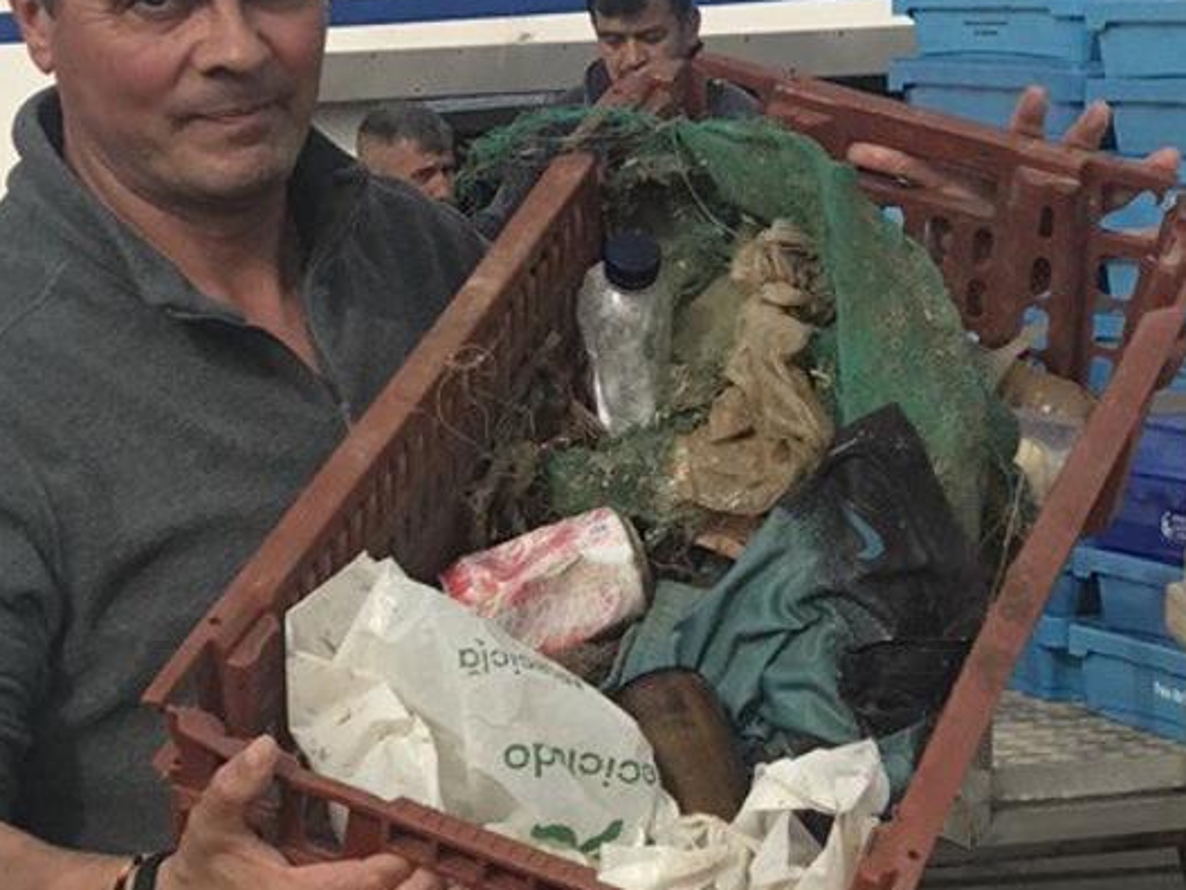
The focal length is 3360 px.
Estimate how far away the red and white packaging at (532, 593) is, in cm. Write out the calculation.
Edge pixels: (450, 597), (632, 527)
Real size ≈ 14.3 cm
Size in pixels = √((632 − 450)² + (597 − 527)²) = 195 px
Distance from the camera = focal length × real size / size in pixels = 3360 × 14.3 / 195 = 246.4 cm
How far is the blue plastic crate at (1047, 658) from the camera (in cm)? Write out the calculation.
Edge pixels: (1049, 615), (1049, 701)
Real size ≈ 14.2 cm
Size in pixels = 701 − 615 = 86 px
Distance from the camera = focal length × real size / size in pixels = 3360 × 14.2 / 86 = 554.8 cm
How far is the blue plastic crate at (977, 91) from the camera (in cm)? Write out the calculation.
Edge pixels: (890, 83), (1089, 101)
Real size ≈ 35.6 cm
Size in pixels = √((1089 − 890)² + (101 − 83)²) = 200 px
Distance from the camera = focal length × real size / size in pixels = 3360 × 35.6 / 200 = 598.1 cm
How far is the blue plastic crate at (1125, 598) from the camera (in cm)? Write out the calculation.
Edge pixels: (1069, 579), (1167, 602)
Real size ≈ 16.1 cm
Size in pixels = √((1167 − 1069)² + (602 − 579)²) = 101 px
Distance from the camera = focal length × real size / size in pixels = 3360 × 16.1 / 101 = 535.6 cm
